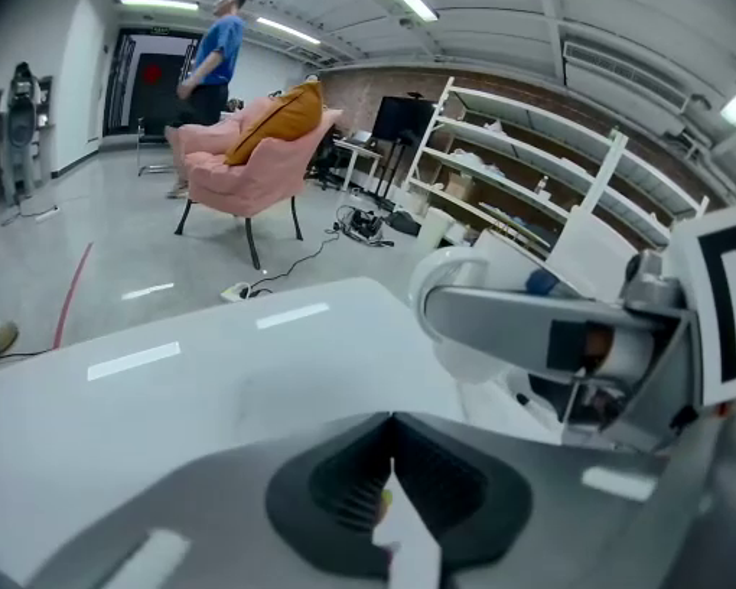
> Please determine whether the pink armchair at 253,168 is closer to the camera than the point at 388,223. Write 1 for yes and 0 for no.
1
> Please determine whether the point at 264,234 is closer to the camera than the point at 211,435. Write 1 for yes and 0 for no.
0
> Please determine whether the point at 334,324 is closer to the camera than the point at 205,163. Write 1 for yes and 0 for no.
1
